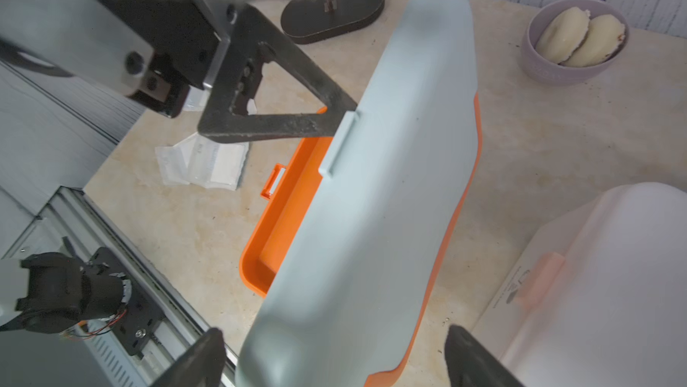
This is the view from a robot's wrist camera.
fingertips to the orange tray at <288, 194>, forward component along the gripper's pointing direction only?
21.0 centimetres

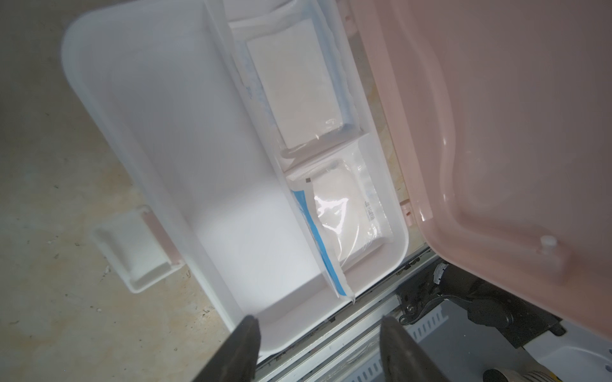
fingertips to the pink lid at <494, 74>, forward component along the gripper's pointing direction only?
6.8 centimetres

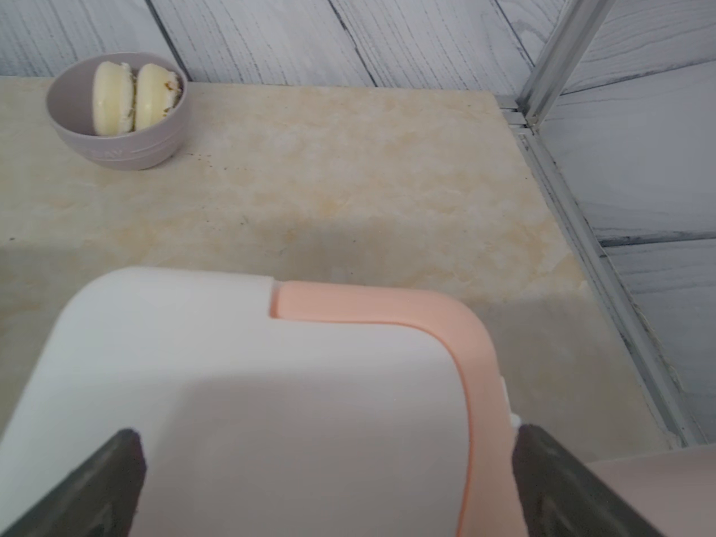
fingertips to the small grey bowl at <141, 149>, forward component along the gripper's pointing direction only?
24.2 centimetres

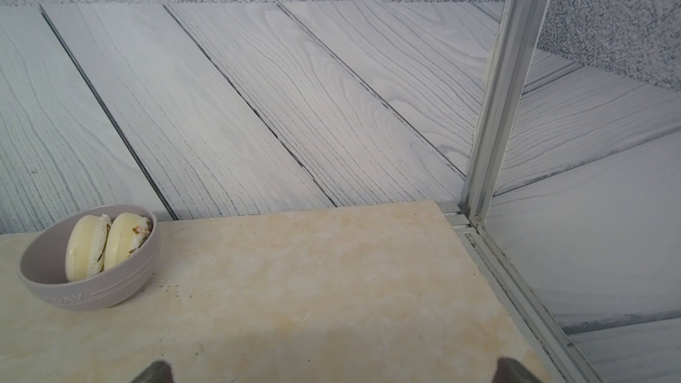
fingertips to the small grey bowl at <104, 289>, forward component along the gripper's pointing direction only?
15.0 centimetres

